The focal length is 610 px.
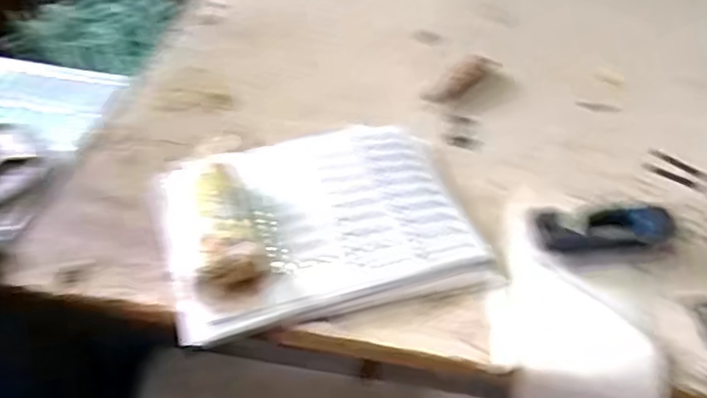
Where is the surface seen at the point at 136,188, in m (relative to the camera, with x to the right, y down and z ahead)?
(-0.211, -0.011, 0.591)

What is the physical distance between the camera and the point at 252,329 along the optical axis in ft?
1.530

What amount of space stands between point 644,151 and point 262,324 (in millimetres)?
460

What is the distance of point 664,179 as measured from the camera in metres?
0.631

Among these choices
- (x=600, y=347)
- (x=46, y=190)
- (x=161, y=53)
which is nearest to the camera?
(x=600, y=347)

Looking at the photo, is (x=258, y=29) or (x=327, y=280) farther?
(x=258, y=29)

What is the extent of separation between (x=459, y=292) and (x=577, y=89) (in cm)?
40.4

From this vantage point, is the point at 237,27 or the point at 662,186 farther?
the point at 237,27

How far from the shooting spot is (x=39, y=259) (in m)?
0.519

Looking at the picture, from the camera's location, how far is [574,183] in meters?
0.625

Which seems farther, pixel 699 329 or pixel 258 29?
pixel 258 29

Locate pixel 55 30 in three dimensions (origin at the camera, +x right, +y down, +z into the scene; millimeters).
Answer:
(-565, -319, 1150)

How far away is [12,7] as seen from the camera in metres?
1.174

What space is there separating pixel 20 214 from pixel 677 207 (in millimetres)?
626

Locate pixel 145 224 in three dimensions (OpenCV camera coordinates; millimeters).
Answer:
(-193, 23, 563)

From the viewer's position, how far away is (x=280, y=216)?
0.547 metres

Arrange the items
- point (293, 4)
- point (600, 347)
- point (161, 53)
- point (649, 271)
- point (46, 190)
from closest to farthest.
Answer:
point (600, 347)
point (649, 271)
point (46, 190)
point (161, 53)
point (293, 4)

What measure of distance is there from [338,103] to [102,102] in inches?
10.70

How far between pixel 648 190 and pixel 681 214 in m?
0.040

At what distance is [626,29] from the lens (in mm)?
870

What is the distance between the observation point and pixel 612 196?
0.610m

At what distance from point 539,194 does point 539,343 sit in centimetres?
17.1

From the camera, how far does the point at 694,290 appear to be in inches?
20.53
